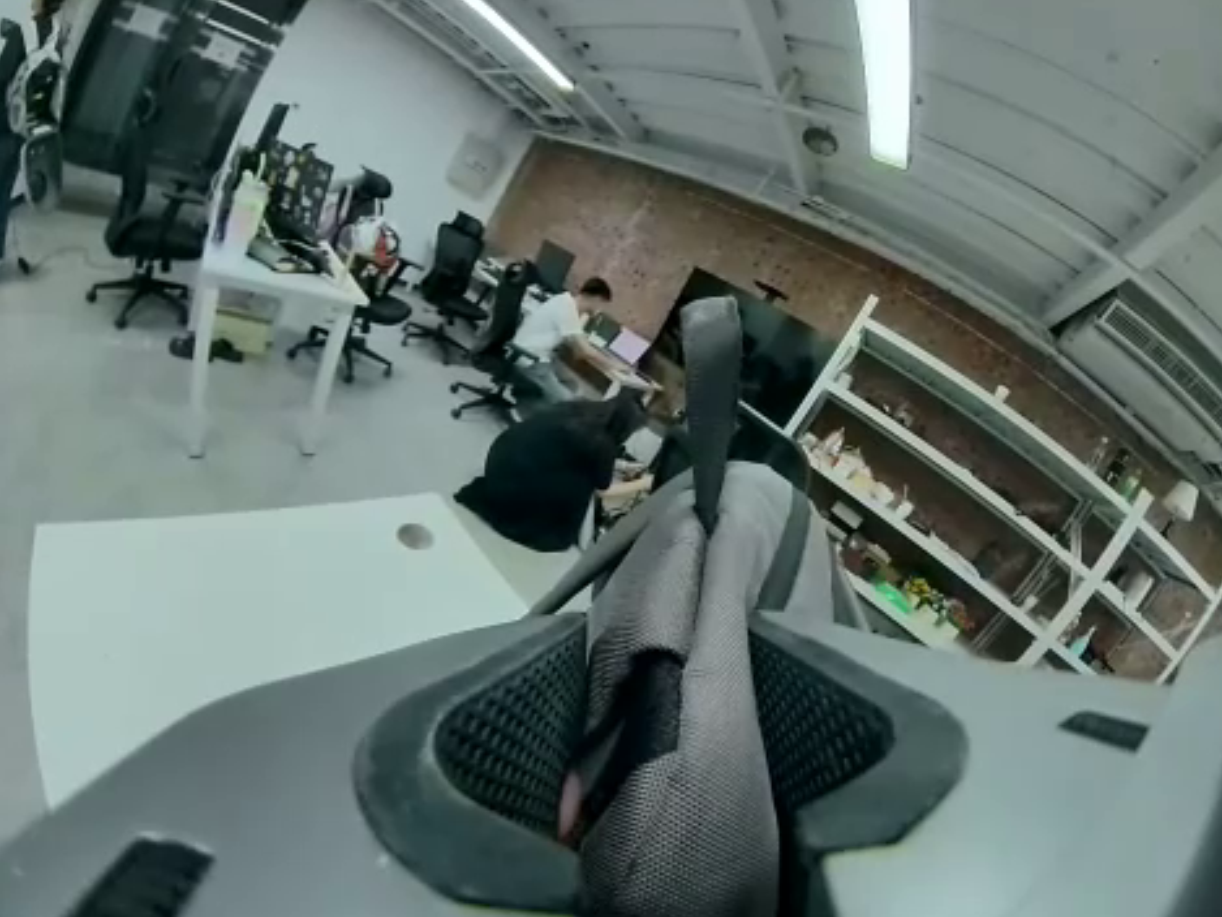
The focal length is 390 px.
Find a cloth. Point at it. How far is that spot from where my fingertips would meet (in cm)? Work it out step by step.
Where the fingertips would meet: at (687, 607), depth ≈ 11.0 cm
Cloth: at (556, 321), depth ≈ 248.5 cm
Forward = object depth - fingertip depth = 248.5 - 11.0 = 237.5 cm
Right of the fingertips ≈ -68.9 cm
Down from the fingertips ≈ -74.4 cm
Straight-line distance = √(forward² + right² + down²) = √(237.5² + (-68.9)² + (-74.4)²) = 258.2 cm
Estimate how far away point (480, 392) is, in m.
2.776
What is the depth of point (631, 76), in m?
2.612
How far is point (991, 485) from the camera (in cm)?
229.4
